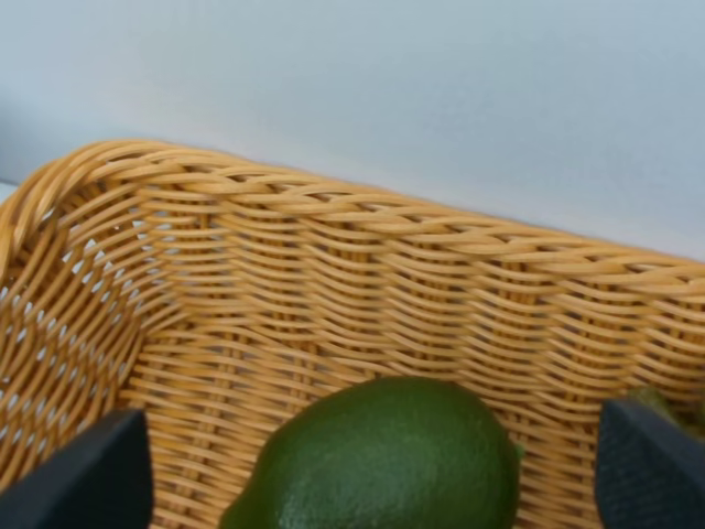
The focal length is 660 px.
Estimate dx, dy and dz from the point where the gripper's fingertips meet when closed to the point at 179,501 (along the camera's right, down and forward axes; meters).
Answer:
(-0.075, 0.063, 0.151)

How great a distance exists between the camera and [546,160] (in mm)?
225

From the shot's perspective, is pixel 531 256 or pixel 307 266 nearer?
pixel 531 256

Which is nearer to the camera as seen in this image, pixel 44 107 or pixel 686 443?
pixel 686 443

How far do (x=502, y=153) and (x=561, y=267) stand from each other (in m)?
0.044

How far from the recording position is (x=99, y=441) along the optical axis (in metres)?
0.110

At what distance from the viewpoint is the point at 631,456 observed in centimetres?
11.6

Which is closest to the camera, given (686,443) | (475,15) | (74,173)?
(686,443)

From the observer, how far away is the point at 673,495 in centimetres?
10.2

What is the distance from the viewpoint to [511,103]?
0.702ft

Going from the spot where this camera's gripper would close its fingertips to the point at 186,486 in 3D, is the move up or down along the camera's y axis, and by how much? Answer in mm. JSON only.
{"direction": "down", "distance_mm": 58}

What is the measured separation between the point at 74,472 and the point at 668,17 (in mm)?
178

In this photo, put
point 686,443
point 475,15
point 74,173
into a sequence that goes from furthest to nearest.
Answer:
point 74,173 > point 475,15 > point 686,443

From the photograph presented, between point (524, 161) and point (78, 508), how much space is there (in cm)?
17.7

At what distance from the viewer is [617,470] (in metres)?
0.121

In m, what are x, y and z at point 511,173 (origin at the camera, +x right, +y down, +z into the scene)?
(0.056, -0.034, 0.234)

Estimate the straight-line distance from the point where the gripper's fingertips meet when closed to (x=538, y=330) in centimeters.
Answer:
15.4

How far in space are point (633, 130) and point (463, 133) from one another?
54 mm

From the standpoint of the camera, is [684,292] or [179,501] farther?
[179,501]

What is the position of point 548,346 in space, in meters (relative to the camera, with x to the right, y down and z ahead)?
(0.077, 0.030, 0.261)

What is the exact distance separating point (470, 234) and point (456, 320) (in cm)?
4.6

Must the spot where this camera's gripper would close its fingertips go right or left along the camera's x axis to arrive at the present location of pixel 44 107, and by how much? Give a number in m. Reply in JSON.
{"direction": "left", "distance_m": 0.138}

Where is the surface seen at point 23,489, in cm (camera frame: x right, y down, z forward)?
(-4.4, 3.0, 9.0)

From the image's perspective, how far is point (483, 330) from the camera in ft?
0.867

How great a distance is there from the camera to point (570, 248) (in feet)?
0.748

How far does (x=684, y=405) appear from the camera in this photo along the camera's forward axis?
0.829ft
